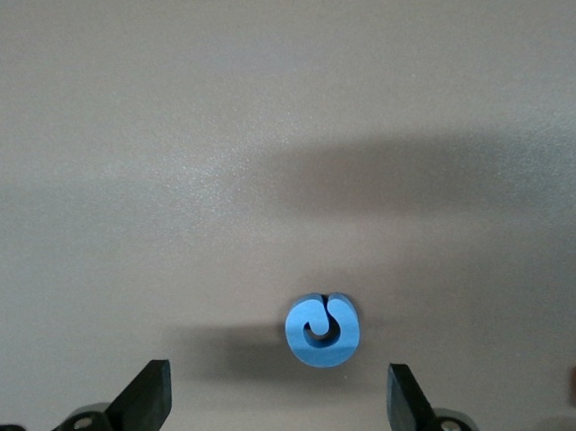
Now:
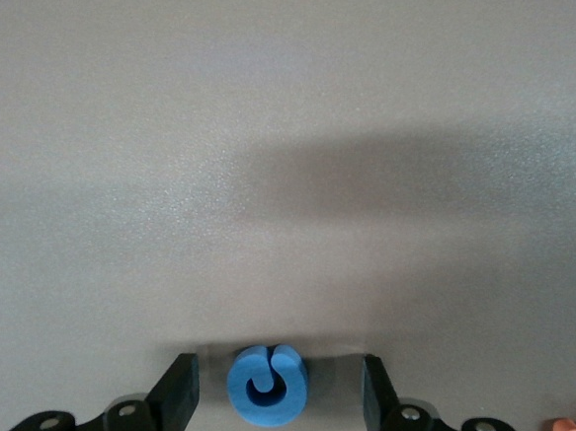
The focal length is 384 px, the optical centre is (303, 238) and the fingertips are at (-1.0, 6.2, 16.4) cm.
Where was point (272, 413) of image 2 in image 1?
[326, 355]
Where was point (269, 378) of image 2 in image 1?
[325, 321]
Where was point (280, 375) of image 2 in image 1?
[335, 318]
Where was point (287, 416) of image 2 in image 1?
[340, 357]
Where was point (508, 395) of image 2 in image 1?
[542, 343]
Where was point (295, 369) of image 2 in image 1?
[349, 313]
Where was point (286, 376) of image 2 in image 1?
[340, 319]
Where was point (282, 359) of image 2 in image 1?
[337, 304]
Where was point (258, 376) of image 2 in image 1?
[315, 319]
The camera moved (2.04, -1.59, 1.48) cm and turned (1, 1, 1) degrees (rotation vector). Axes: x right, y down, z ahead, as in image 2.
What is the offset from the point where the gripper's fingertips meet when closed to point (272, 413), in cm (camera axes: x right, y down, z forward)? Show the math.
Match in image 1: (326, 355)
Lens distortion: small
Corrected for the turn = (326, 355) rotated by (-1, -1, -1) degrees = (321, 362)
Shift in y = 362 - 413 = -51 px
Pixels from centre = 362 - 238 = 124 px
Depth = (focal length * move down - pixels from centre * move ahead) / shift = (384 * (-1.59) - 124 * 1.48) / (-51) = (-610.56 - 183.52) / (-51) = -794.08 / (-51) = 15.6 cm
Right of the camera = (x - centre x) * depth / focal length = (272 - 303) * 15.6 / 384 = -1.3 cm
Down from the camera = (y - centre y) * depth / focal length = (413 - 238) * 15.6 / 384 = 7.1 cm
Offset = (right, down, depth) - fingertips = (-1.3, 7.1, 15.6) - (-1.0, 6.2, 16.4) = (-0.3, 0.9, -0.8) cm
Between the fingers? yes
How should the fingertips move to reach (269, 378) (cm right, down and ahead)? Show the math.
Match in image 1: (325, 321)
Lens distortion: small
Corrected for the turn = (325, 321) rotated by (-1, -1, -1) degrees = (320, 328)
Shift in x = 320 - 269 = 51 px
Pixels from centre = 320 - 303 = 17 px
Depth = (focal length * move right - pixels from centre * move ahead) / shift = (384 * 2.04 - 17 * 1.48) / 51 = (783.36 - 25.16) / 51 = 758.2 / 51 = 14.9 cm
Right of the camera = (x - centre x) * depth / focal length = (269 - 303) * 14.9 / 384 = -1.3 cm
Down from the camera = (y - centre y) * depth / focal length = (378 - 238) * 14.9 / 384 = 5.4 cm
Offset = (right, down, depth) - fingertips = (-1.3, 5.4, 14.9) - (-1.0, 6.2, 16.4) = (-0.3, -0.8, -1.5) cm
Between the fingers? yes
